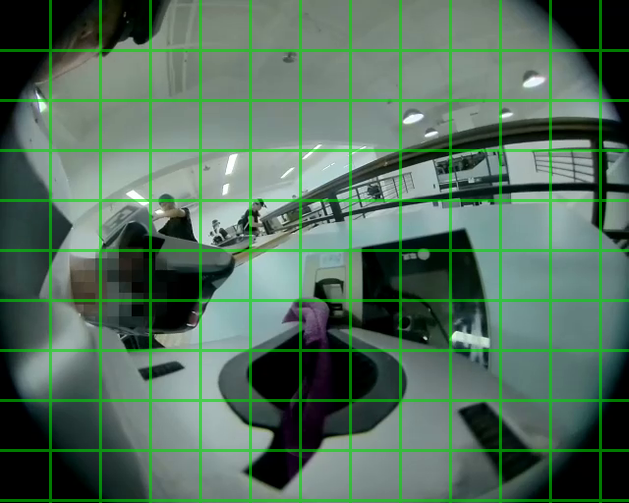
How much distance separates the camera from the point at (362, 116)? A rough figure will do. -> The point at (362, 116) sits about 308 cm away.
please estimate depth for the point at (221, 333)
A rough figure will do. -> I'd estimate 24 cm.
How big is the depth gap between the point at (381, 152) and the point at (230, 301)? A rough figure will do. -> The point at (381, 152) is 410 cm farther back.
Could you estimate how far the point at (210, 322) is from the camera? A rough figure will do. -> Estimated at 29 cm.
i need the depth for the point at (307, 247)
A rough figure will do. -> Estimated at 63 cm.
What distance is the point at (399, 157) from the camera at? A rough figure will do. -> About 56 cm from the camera.
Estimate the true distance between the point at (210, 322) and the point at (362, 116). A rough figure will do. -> They're about 487 cm apart.
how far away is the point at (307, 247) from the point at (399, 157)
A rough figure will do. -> That's roughly 59 cm.
